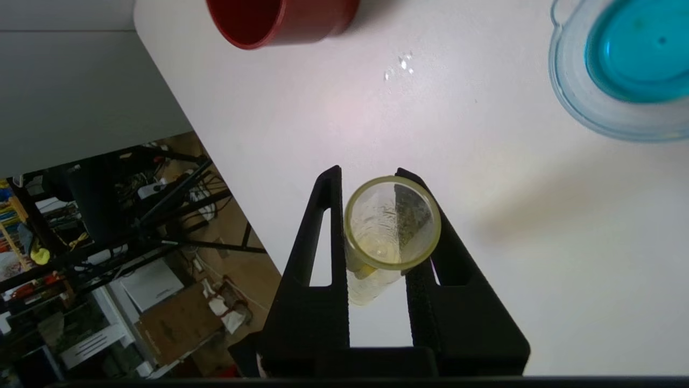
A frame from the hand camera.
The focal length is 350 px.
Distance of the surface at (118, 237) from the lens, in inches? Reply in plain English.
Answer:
The surface at (118, 237) has a depth from the camera of 54.7 inches.
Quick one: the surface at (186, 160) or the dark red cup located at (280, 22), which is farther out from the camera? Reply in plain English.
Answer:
Of the pair the dark red cup located at (280, 22) and the surface at (186, 160), the one farther out is the surface at (186, 160).
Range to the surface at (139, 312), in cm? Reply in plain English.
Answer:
The surface at (139, 312) lies at roughly 227.0 centimeters from the camera.
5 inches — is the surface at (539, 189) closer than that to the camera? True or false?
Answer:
False.
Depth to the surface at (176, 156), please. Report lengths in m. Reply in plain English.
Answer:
The depth of the surface at (176, 156) is 1.925 meters.
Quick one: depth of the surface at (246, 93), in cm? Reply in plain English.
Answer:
From the lens, the surface at (246, 93) is about 39.1 centimeters away.
